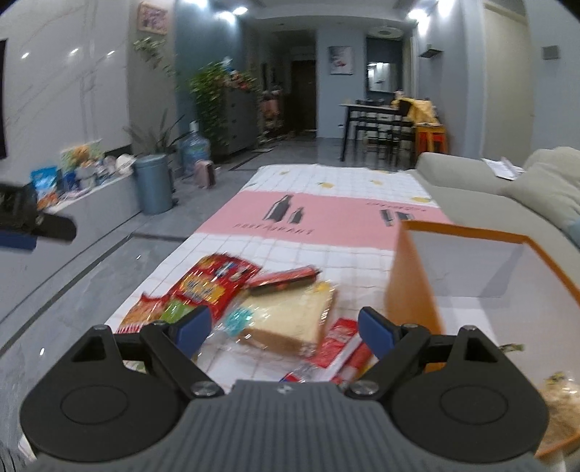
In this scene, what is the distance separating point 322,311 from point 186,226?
54.79 inches

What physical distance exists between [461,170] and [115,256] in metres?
1.688

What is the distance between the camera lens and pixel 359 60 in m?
4.048

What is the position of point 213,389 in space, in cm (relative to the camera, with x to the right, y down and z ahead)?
(-1.7, 3.4, 5.5)

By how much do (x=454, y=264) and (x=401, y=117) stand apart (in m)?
3.115

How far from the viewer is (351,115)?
10.958 feet

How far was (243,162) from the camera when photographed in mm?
3097

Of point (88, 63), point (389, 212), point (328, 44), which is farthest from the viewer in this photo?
point (328, 44)

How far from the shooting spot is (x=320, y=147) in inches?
160.08

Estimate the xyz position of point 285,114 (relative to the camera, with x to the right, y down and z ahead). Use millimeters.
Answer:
(-38, -2702, 5200)

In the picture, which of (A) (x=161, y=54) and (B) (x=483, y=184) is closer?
(B) (x=483, y=184)

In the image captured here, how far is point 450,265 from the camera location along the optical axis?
315 mm

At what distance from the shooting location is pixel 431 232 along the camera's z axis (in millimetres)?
301

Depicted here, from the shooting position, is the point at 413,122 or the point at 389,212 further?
the point at 413,122

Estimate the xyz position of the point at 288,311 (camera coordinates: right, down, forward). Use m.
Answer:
(0.001, 0.073, 0.293)

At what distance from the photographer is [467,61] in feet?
5.377

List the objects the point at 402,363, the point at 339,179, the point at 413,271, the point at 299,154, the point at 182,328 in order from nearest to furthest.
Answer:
the point at 402,363 → the point at 182,328 → the point at 413,271 → the point at 339,179 → the point at 299,154

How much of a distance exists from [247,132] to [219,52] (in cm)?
124.7

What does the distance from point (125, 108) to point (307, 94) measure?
4.124 m

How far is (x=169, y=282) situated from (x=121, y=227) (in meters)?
1.463

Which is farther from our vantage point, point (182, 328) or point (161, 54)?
point (161, 54)

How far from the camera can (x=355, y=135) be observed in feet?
12.239

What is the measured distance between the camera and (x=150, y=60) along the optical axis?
1778mm
